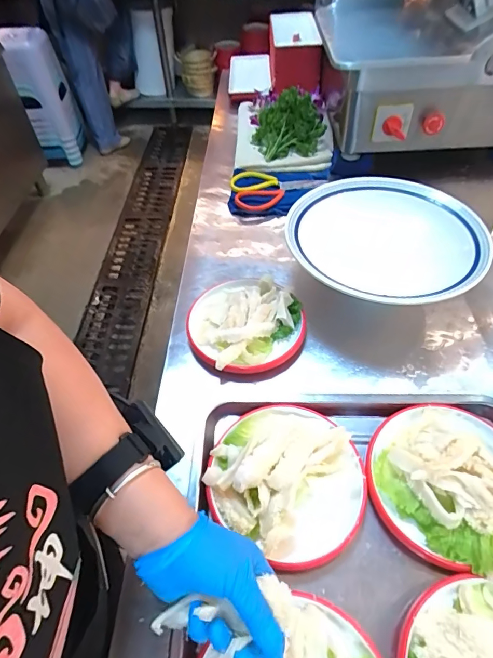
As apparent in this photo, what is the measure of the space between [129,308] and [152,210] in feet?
2.13

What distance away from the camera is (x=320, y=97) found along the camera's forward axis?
99.9 centimetres

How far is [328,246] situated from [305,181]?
0.877 ft

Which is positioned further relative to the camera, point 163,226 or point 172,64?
point 172,64

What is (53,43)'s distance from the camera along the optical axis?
2.01 m

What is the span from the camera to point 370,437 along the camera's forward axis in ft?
1.63

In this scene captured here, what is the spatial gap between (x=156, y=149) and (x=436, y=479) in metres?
2.42

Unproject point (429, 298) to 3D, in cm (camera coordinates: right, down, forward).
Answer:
(23.7, -4.0, 52.4)

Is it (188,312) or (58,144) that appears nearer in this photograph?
(188,312)

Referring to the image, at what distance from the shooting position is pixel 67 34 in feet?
6.49

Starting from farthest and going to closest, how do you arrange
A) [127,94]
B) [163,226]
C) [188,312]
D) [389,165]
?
[127,94]
[163,226]
[389,165]
[188,312]

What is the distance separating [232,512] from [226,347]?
216 millimetres

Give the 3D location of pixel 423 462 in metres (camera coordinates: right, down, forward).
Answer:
(0.190, 0.143, 0.434)

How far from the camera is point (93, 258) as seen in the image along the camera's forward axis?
1.92 meters

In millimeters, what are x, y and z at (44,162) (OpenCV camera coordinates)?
(-1045, -862, 2096)

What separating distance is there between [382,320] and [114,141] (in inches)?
91.85

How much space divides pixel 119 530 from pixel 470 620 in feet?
1.05

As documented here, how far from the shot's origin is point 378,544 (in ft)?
1.40

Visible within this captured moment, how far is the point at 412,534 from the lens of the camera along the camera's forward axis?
0.42 m

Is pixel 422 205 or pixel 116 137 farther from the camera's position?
pixel 116 137

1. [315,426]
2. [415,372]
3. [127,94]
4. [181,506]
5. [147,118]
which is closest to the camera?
[181,506]

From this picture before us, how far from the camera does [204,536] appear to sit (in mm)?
326

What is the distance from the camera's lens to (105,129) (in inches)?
92.45
